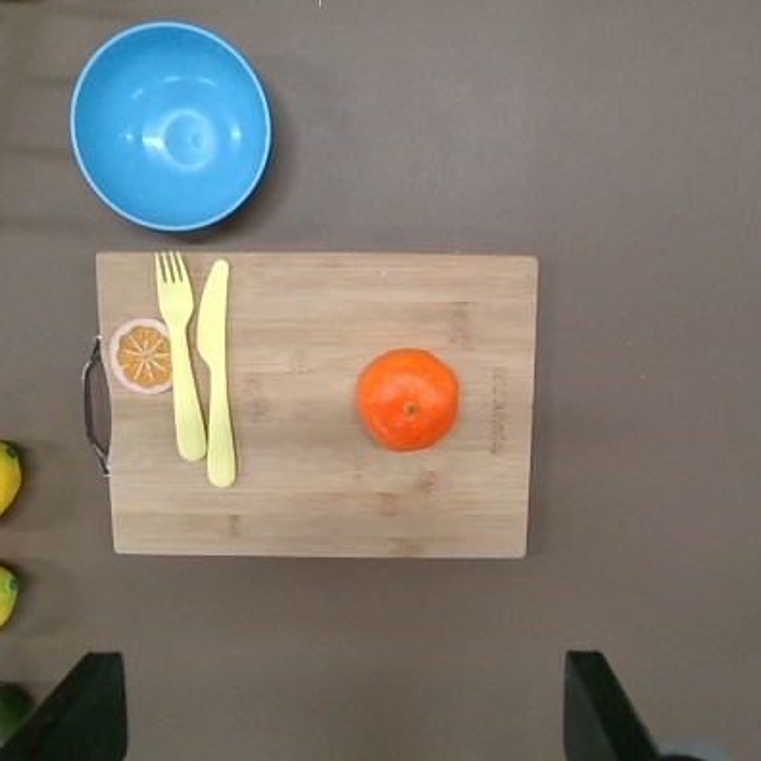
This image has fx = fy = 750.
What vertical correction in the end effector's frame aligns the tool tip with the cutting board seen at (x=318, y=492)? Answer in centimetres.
down by 5.8 cm
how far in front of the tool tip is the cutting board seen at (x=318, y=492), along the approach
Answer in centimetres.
41.6 cm
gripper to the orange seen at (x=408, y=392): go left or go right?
right
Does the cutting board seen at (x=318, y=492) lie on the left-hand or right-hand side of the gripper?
left
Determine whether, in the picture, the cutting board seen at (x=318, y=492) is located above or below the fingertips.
above
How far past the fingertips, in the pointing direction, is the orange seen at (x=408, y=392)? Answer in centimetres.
35.1 cm
